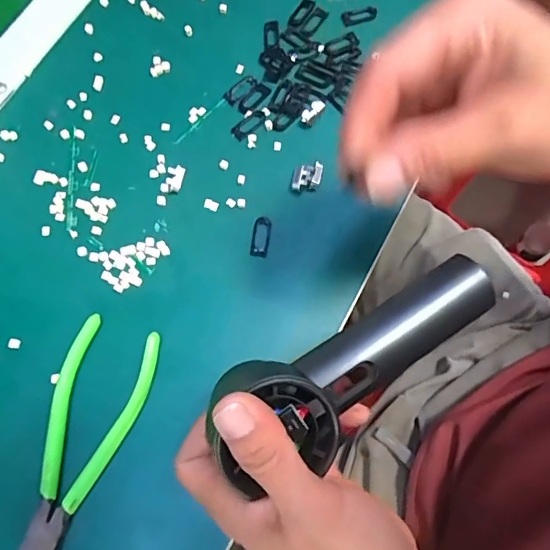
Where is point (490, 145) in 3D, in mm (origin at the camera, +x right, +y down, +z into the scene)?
(88, -53, 199)

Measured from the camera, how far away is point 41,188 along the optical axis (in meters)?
0.348

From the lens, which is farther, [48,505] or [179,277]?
[179,277]

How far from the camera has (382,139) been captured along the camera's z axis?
0.202m

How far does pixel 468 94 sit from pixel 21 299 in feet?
0.956

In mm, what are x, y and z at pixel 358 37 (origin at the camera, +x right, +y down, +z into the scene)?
(66, -187, 384)

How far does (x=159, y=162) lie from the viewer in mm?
352

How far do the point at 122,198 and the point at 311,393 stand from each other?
0.673 feet

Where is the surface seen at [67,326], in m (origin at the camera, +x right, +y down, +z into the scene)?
(-0.135, 0.034, 0.317)

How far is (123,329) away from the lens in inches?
12.60

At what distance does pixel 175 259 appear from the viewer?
1.097ft

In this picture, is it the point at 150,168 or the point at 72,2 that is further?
the point at 72,2

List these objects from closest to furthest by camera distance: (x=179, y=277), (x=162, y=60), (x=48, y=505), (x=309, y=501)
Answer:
(x=309, y=501) < (x=48, y=505) < (x=179, y=277) < (x=162, y=60)

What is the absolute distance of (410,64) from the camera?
0.191m

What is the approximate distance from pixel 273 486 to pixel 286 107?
26.7cm

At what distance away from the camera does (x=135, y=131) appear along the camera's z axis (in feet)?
1.187

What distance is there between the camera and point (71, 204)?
34.5 cm

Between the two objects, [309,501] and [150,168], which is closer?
[309,501]

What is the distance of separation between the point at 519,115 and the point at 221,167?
210 mm

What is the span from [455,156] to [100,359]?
0.240 m

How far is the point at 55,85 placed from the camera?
1.225ft

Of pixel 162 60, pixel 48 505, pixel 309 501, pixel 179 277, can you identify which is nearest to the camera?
pixel 309 501

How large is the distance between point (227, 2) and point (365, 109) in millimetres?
258
